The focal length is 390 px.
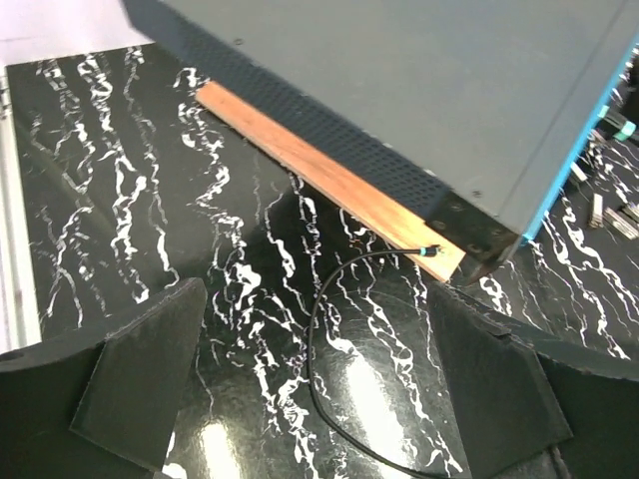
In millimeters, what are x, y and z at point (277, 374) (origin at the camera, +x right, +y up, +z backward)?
(-50, -151, -445)

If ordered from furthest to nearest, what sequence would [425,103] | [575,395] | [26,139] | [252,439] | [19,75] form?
[19,75] > [26,139] > [252,439] > [425,103] > [575,395]

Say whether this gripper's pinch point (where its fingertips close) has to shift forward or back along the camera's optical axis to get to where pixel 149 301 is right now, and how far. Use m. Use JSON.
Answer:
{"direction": "back", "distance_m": 0.031}

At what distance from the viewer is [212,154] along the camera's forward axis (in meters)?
0.543

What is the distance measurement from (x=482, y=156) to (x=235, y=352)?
1.152ft

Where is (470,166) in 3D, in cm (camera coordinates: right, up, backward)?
(7.8, 4.0, -20.1)

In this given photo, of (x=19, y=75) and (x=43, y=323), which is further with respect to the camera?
(x=19, y=75)

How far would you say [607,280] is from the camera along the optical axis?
545mm

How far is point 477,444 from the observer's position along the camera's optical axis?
0.103m

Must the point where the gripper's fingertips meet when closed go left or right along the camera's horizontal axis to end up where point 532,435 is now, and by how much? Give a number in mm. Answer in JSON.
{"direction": "right", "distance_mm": 44}

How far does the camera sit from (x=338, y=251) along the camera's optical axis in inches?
20.12

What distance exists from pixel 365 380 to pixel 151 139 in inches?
16.90

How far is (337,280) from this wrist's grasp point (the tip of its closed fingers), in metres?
0.349

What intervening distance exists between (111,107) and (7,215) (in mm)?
197

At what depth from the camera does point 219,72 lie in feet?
0.794

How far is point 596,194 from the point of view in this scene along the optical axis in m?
0.593

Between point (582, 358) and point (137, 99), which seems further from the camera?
point (137, 99)

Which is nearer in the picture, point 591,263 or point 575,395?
point 575,395

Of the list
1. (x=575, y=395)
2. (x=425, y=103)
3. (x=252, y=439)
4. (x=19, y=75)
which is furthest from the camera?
(x=19, y=75)

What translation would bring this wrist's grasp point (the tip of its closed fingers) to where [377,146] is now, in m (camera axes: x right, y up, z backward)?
(0.032, 0.070, -0.056)

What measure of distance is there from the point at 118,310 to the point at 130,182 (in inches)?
6.78

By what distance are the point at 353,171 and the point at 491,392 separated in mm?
165

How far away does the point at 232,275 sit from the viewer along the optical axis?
481mm

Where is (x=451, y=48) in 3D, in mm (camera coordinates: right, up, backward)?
(78, 116, -229)

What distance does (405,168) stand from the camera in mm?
205

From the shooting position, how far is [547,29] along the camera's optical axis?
9.57 inches

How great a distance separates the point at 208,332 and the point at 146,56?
0.436m
